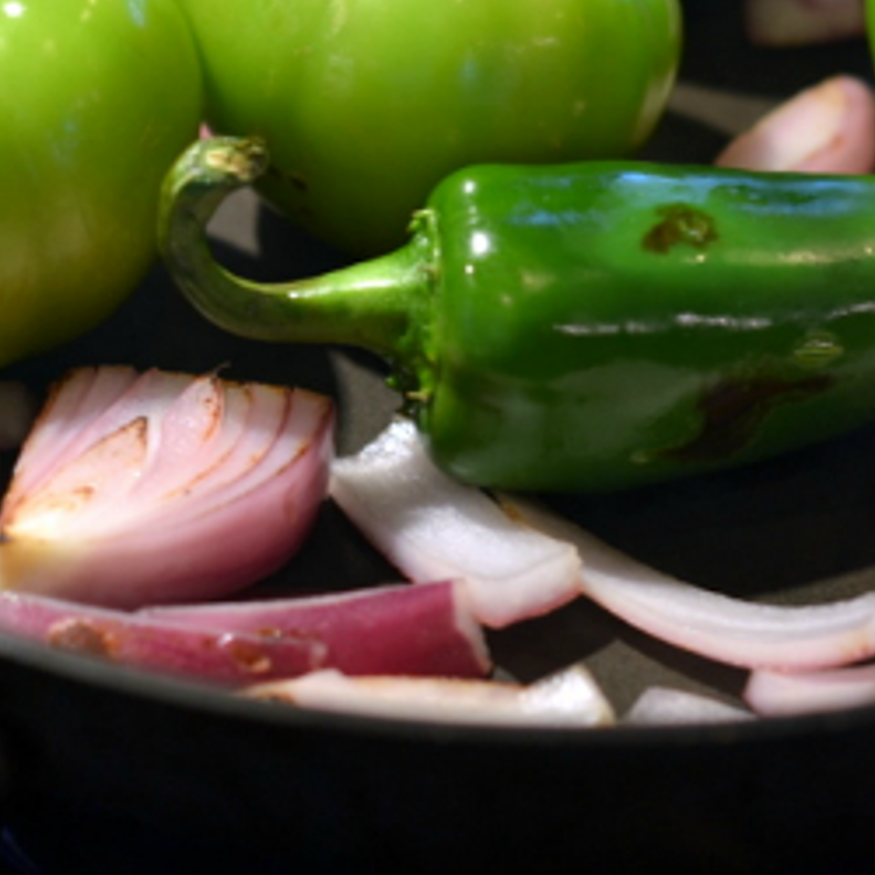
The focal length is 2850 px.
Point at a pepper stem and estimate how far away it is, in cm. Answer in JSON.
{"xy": [295, 302], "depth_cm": 30.8}
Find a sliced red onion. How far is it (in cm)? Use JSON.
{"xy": [271, 635], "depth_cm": 28.9}
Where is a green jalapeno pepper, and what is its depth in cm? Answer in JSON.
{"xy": [638, 309], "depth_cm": 30.5}
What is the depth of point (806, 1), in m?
0.38
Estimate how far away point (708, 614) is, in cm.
30.5
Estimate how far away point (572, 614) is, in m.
0.31
